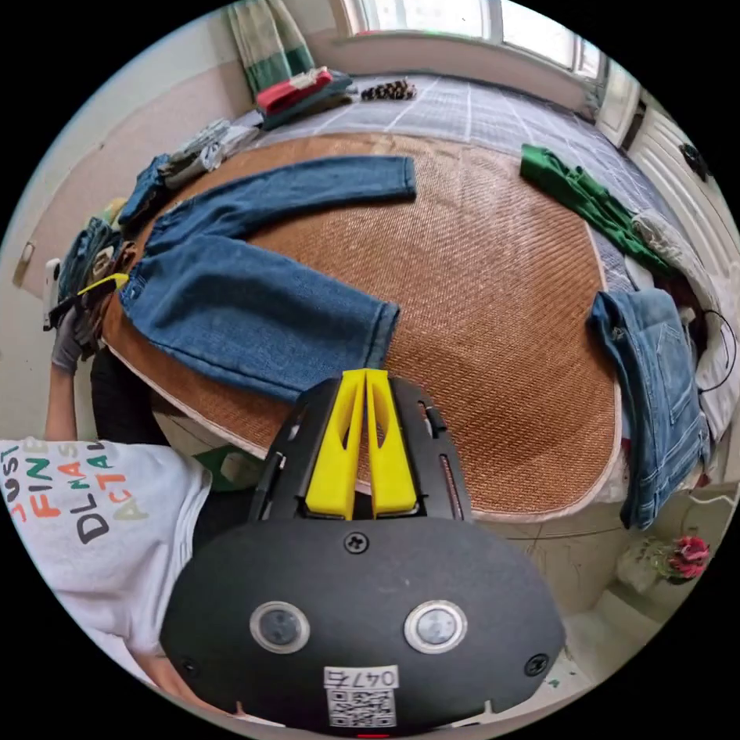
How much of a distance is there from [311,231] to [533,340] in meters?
0.345

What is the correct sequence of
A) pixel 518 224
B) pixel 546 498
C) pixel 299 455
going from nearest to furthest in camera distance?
pixel 299 455 < pixel 546 498 < pixel 518 224

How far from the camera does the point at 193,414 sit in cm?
25.8

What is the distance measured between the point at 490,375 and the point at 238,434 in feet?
1.015

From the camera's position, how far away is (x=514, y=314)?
0.234 meters

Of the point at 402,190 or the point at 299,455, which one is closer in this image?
the point at 299,455

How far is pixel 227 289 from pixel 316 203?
0.646 ft

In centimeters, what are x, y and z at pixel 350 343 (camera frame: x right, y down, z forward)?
(-2.0, -2.9, 23.3)

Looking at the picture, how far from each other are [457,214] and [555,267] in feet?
0.558

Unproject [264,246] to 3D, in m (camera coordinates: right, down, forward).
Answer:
(-0.172, -0.200, 0.303)

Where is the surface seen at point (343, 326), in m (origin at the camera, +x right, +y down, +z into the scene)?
(-0.028, -0.046, 0.232)

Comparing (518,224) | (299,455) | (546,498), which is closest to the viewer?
(299,455)

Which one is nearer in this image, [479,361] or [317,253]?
[479,361]

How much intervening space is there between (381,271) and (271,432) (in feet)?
0.778

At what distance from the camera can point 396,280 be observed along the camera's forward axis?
0.262 m

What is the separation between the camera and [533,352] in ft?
0.724

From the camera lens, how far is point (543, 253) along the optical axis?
0.245m

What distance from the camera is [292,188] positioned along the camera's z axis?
1.051 ft

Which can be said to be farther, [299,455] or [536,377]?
[536,377]

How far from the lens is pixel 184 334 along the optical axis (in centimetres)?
26.4

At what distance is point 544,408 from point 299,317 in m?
0.305

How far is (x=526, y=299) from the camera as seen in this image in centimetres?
23.6

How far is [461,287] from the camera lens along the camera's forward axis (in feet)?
0.822
